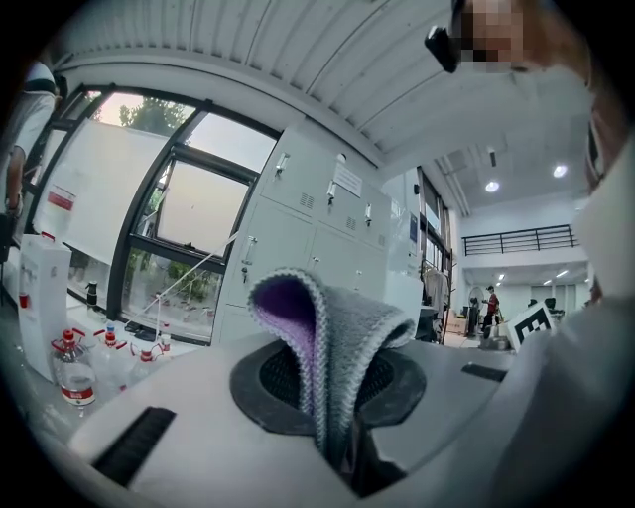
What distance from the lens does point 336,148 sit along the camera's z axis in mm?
1474

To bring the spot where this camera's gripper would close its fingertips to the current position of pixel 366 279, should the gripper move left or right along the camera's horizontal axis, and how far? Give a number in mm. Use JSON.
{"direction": "right", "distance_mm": 266}

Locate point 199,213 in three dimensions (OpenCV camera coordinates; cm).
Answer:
(-107.0, -34.3, 109.6)

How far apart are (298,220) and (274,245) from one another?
0.520ft

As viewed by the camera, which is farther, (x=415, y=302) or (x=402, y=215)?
(x=402, y=215)

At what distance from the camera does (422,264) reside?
232.8 cm

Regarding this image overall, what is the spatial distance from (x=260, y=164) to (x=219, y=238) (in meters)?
0.842

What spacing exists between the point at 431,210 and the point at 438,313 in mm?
2994

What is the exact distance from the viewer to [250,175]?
119.8 centimetres

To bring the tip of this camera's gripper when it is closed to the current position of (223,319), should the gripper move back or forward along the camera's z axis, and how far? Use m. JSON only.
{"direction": "forward", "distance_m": 0.356}

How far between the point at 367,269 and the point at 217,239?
1.288 meters

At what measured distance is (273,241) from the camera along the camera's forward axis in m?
0.594

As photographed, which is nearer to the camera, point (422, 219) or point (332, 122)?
point (332, 122)

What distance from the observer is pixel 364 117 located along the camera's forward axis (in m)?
1.327

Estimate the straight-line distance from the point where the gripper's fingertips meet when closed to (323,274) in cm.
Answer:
60.3

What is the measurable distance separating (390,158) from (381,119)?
508 mm

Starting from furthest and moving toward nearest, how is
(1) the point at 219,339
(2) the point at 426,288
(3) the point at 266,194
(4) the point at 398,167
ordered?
(2) the point at 426,288
(4) the point at 398,167
(3) the point at 266,194
(1) the point at 219,339

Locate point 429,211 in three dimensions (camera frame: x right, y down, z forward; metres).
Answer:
(3.031, -1.136, 3.583)

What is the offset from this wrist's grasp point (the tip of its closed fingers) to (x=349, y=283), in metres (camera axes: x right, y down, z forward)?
(0.149, 0.114, 0.682)

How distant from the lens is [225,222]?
122.2 centimetres

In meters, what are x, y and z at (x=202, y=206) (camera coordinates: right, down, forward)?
(-1.046, -0.405, 1.100)

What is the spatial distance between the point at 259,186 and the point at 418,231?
2.637 m

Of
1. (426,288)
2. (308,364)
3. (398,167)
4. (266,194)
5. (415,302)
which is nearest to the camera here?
(308,364)

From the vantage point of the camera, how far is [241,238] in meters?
0.528

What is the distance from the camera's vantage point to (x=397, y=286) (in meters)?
0.995

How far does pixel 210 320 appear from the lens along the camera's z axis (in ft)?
4.055

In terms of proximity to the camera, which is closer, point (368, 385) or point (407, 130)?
point (368, 385)
